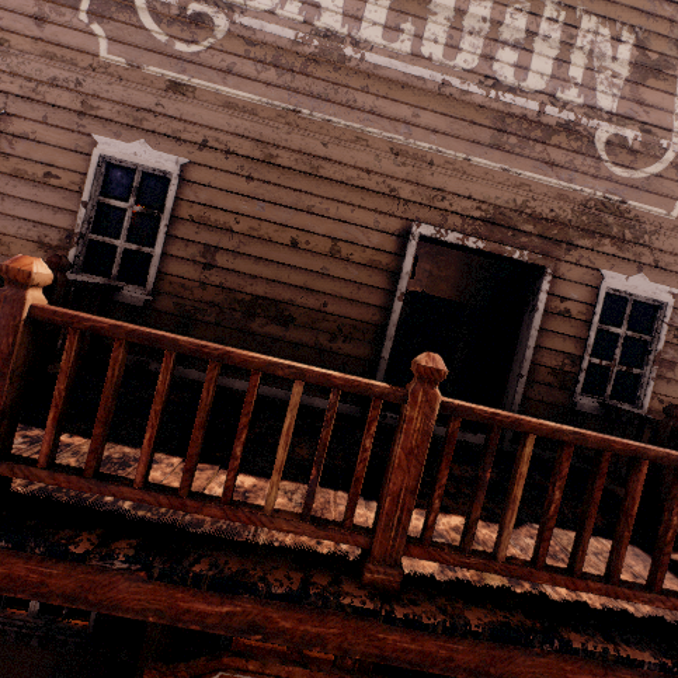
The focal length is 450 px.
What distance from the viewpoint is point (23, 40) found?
16.5 ft

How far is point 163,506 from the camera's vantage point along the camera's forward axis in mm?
2143

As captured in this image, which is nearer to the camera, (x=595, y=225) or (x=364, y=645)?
(x=364, y=645)

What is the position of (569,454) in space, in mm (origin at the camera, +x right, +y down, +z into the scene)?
(1140, 565, 2161)

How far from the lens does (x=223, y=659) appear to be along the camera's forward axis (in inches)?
79.9

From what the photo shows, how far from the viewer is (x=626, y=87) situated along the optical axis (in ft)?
16.7

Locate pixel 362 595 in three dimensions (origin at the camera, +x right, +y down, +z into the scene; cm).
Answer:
(11, 115, 205)

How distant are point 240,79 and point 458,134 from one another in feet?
8.38

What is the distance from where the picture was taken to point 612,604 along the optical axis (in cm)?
244

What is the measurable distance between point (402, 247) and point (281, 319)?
163 cm

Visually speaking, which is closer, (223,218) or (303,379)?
(303,379)

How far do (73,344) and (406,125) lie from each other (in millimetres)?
4372

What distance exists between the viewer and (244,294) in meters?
5.20

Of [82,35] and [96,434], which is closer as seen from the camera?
[96,434]

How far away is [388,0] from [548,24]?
1918 mm

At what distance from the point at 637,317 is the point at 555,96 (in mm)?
7915

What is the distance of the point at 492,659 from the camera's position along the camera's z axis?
2.05m

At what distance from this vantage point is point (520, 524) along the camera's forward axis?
331 centimetres

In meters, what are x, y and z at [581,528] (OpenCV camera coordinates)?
(1.22, 0.95, 2.21)

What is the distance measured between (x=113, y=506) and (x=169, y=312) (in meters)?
3.14

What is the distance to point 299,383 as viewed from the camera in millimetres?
2130
